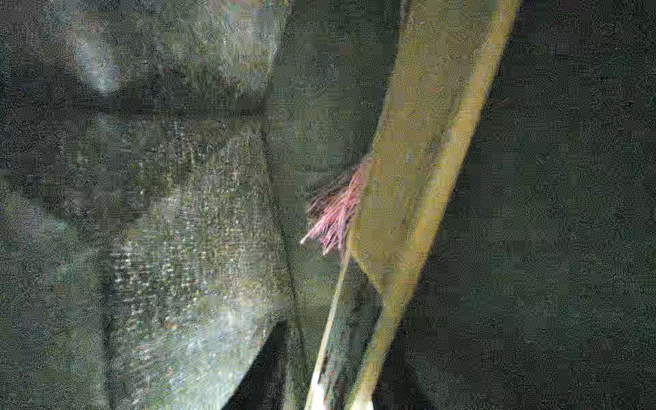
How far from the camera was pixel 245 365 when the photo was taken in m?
0.129

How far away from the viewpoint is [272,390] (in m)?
0.072

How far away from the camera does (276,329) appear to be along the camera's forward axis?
3.43 inches

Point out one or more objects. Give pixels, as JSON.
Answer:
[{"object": "pink tassel", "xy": [333, 217]}]

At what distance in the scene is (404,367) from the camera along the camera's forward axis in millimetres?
70
